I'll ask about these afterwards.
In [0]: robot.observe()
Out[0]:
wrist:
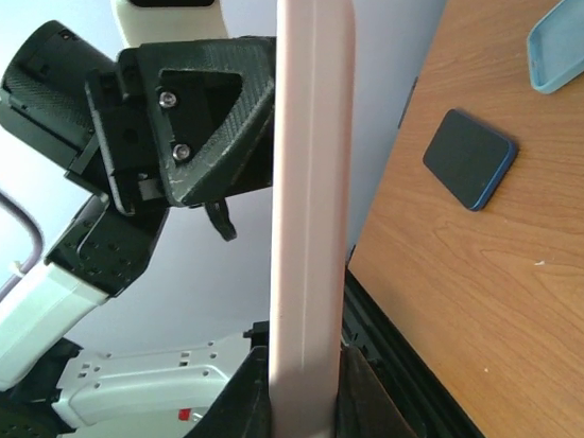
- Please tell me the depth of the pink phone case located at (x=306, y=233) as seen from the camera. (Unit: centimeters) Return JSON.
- {"result_cm": 6.1}
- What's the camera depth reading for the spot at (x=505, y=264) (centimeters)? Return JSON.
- {"result_cm": 33.4}
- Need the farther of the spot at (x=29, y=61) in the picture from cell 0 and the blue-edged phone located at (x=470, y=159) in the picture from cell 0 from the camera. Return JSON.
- {"result": "blue-edged phone located at (x=470, y=159) in the picture from cell 0"}
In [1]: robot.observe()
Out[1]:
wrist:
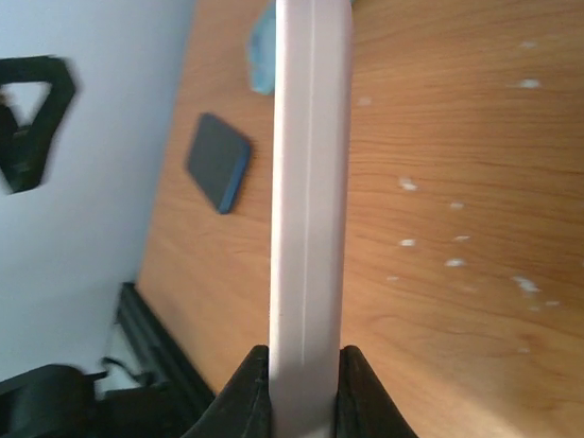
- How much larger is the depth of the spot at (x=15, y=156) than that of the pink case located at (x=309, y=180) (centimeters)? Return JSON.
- {"result_cm": 13.8}
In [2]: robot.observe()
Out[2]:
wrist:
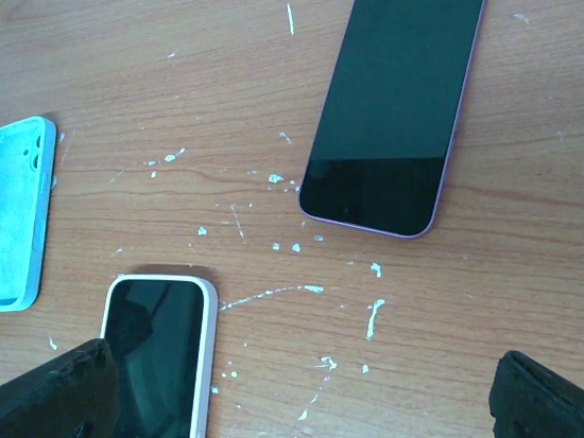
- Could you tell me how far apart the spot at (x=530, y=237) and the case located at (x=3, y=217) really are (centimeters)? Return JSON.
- {"result_cm": 36.9}
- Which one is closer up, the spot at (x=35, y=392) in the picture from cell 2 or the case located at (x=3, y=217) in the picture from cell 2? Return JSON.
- {"result": "spot at (x=35, y=392) in the picture from cell 2"}
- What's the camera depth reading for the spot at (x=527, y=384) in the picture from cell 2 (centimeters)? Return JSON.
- {"result_cm": 7.9}
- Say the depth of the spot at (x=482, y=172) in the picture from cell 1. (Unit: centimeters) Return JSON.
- {"result_cm": 18.6}
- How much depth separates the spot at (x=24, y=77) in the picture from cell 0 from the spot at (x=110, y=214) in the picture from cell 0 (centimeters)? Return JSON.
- {"result_cm": 4.3}
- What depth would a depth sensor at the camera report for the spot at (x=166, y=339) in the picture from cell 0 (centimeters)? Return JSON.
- {"result_cm": 72.6}
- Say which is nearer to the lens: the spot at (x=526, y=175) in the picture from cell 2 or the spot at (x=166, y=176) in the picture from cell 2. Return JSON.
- {"result": "spot at (x=526, y=175) in the picture from cell 2"}
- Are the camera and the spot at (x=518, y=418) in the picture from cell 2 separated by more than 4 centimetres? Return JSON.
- {"result": true}
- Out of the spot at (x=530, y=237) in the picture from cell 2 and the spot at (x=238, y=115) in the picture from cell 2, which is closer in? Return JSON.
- {"result": "spot at (x=530, y=237) in the picture from cell 2"}
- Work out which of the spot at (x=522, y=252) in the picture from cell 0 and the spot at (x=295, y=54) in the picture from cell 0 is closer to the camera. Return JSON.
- {"result": "spot at (x=295, y=54) in the picture from cell 0"}
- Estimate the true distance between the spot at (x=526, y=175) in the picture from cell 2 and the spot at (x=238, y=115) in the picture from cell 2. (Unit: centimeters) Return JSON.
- {"result_cm": 16.7}
